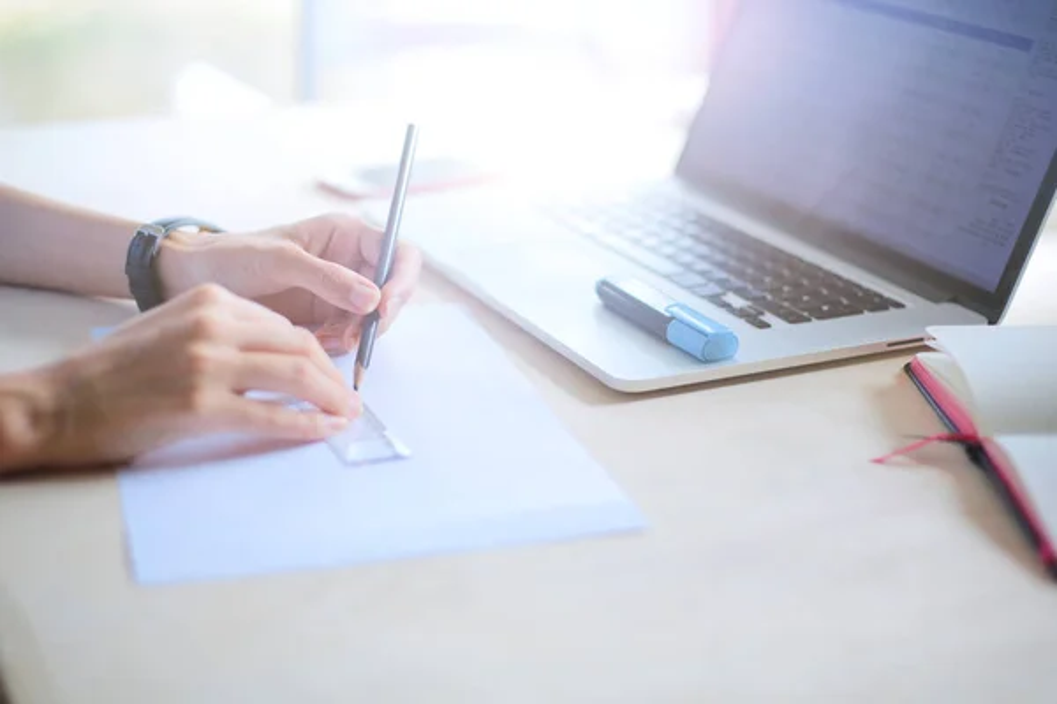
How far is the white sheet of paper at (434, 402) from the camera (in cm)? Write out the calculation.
Edge pixels: (127, 550), (625, 493)
True span: about 27.0 cm
Span in the image = sqrt((625 - 127)^2 + (550 - 493)^2) = 501 px
Focal length: about 1230 px
Depth = focal length * true span / span in the image = 1230 * 27.0 / 501 = 66.3 cm
